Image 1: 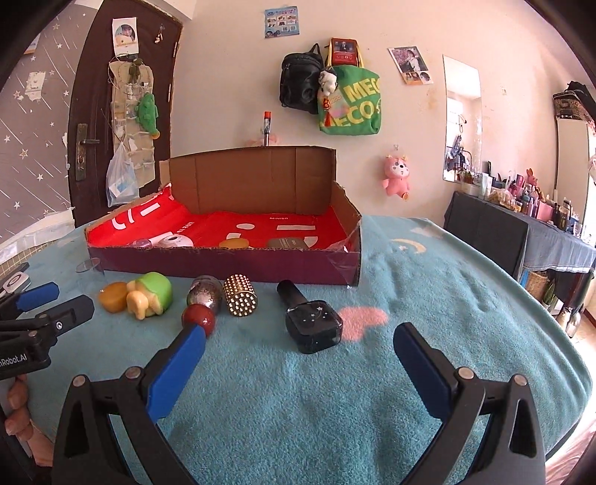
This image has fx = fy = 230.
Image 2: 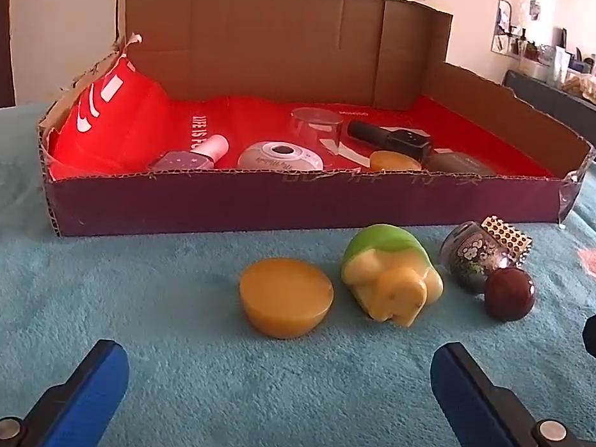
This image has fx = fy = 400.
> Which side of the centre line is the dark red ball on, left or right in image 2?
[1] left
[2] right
[2] right
